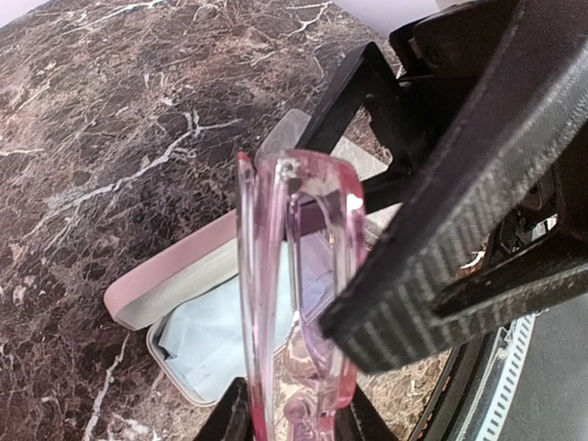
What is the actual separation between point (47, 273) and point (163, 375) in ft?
0.39

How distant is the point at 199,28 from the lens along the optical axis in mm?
346

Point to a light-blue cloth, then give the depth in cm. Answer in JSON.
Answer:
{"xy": [216, 340], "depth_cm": 21.0}

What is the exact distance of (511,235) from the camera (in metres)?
0.34

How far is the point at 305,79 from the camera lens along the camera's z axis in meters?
0.35

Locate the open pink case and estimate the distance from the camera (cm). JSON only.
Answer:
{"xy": [156, 295], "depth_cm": 15.4}

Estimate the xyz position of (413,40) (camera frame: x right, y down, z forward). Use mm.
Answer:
(50, -70, 102)

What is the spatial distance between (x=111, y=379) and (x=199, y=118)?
0.790 feet

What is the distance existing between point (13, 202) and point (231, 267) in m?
0.21

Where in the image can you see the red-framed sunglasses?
(294,276)

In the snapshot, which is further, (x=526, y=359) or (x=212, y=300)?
(x=526, y=359)

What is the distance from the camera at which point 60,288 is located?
7.62 inches

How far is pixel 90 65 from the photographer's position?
277 mm

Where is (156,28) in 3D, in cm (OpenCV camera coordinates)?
(-16.5, -24.6, 32.6)

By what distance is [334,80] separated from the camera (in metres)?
0.11

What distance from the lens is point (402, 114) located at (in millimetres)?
113

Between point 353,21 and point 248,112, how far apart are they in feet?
1.04

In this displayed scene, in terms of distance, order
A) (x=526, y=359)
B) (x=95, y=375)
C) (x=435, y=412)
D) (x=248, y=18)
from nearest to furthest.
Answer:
(x=95, y=375), (x=435, y=412), (x=526, y=359), (x=248, y=18)

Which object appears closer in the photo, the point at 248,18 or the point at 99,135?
the point at 99,135

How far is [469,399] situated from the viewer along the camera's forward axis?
25.0 centimetres
